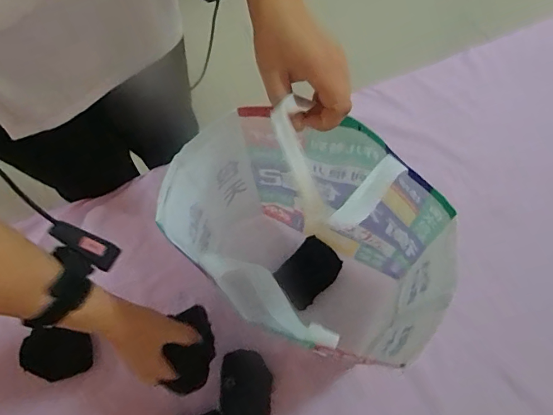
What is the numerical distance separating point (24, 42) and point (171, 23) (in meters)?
0.18

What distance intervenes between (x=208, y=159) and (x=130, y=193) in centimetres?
31.9

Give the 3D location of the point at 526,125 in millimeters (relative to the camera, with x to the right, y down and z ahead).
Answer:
(587, -192, 925)

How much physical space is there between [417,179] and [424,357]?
0.35m

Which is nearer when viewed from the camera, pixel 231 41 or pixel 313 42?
pixel 313 42

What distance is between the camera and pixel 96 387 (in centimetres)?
55.4

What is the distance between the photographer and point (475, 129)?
30.08 inches

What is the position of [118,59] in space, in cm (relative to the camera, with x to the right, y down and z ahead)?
(-19.4, -18.2, 50.2)

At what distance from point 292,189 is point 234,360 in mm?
251

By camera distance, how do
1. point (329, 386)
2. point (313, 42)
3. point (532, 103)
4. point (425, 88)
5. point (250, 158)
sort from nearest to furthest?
1. point (313, 42)
2. point (250, 158)
3. point (329, 386)
4. point (425, 88)
5. point (532, 103)

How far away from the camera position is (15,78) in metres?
0.46

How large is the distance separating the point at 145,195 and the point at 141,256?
0.330 ft

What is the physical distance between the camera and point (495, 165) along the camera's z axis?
0.73m

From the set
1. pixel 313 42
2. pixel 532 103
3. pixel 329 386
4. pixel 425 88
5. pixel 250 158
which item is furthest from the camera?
pixel 532 103

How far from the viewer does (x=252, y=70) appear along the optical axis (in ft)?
2.28

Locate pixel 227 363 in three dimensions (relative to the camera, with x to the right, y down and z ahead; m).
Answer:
(-0.068, 0.217, 0.562)

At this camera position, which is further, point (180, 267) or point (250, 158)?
point (180, 267)

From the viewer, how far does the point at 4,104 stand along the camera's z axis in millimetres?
475

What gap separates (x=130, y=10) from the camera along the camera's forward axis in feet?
1.54

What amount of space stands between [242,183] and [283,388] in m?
0.28

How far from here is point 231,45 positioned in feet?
2.29

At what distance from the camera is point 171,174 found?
370 mm

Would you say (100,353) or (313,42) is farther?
(100,353)
